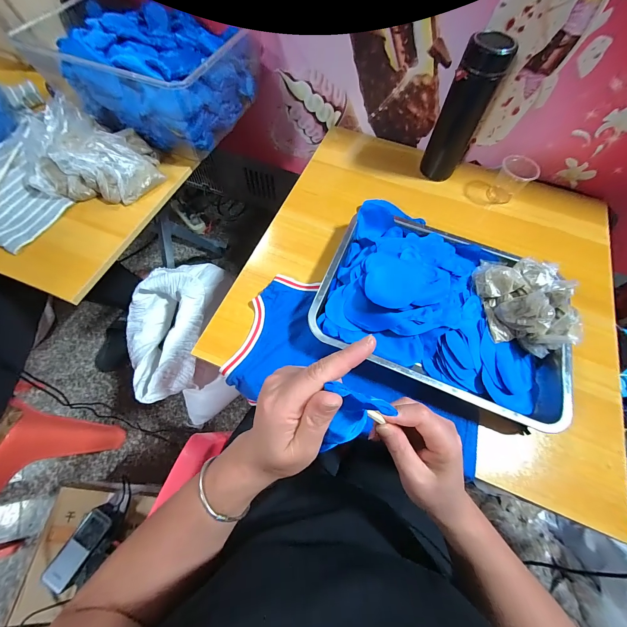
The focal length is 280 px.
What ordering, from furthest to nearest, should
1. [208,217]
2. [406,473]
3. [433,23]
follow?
[208,217]
[433,23]
[406,473]

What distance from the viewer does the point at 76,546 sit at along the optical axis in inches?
22.70

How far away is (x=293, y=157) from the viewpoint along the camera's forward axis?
2.830 ft

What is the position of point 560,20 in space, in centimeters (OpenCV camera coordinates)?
(41.6, -49.2, 47.0)

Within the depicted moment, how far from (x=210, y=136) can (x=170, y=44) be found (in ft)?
0.64

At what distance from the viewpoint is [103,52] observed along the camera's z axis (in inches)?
19.73

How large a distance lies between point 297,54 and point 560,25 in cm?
49.4

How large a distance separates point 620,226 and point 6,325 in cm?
260.6

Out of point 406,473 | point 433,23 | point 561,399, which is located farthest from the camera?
point 433,23

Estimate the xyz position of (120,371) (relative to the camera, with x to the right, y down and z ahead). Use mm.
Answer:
(-633, 190, 919)

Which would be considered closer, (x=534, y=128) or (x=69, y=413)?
(x=534, y=128)

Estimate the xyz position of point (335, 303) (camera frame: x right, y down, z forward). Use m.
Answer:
(0.032, -0.015, 0.406)

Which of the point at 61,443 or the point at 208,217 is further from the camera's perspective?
the point at 208,217

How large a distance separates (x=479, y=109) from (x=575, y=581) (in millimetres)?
1052

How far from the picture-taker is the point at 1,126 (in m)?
0.57

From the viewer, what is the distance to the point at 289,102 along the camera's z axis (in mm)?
723

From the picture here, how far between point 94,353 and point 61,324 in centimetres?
18.2

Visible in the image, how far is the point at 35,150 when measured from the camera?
19.28 inches

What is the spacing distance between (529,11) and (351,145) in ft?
1.21

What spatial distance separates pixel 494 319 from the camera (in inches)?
16.69

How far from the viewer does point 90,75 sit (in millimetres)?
492

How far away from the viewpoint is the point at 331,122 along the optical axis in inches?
28.00

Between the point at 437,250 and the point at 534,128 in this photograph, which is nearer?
the point at 437,250
